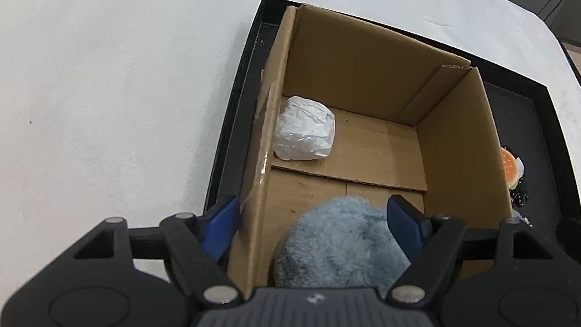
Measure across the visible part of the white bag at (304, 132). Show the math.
Physical size ≈ 4.5 cm
Endpoints: (300, 159), (311, 100)
Apparent size = √((311 − 300)² + (159 − 100)²) = 60 px
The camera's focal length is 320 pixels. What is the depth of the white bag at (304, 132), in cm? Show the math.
Depth = focal length × physical size / apparent size = 320 × 4.5 / 60 = 24.0 cm
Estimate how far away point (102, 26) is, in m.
0.278
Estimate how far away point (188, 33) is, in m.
0.304
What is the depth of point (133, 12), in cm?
30.0
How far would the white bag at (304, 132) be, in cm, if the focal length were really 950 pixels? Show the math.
Depth = focal length × physical size / apparent size = 950 × 4.5 / 60 = 71.2 cm
